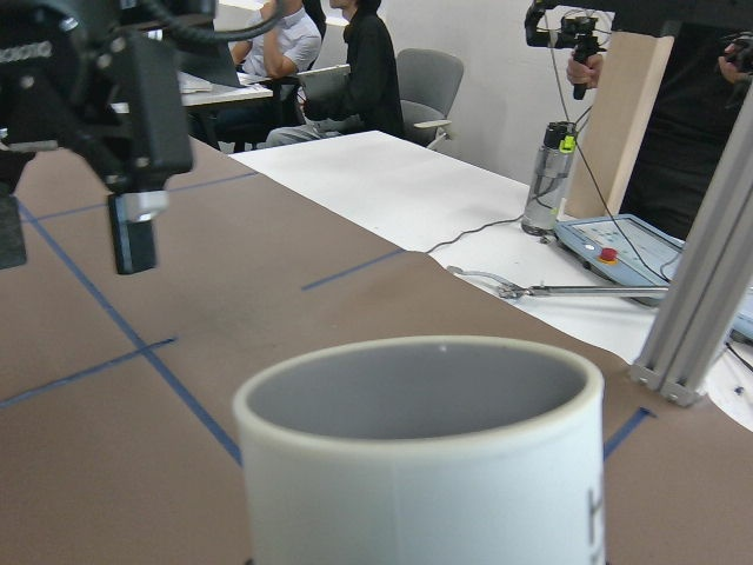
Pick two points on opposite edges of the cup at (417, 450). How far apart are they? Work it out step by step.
Physical size ≈ 10.3 cm
Edge pixels: (241, 450), (601, 450)
Size in the image = 601 − 241 = 360 px
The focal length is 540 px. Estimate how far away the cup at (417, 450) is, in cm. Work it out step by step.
Depth = focal length × physical size ÷ size in the image = 540 × 10.3 ÷ 360 = 15.4 cm
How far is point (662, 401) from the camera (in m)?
0.563
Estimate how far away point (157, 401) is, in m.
0.518
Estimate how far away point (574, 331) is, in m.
0.852
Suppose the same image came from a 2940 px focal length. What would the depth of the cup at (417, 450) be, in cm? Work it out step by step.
Depth = focal length × physical size ÷ size in the image = 2940 × 10.3 ÷ 360 = 84.1 cm
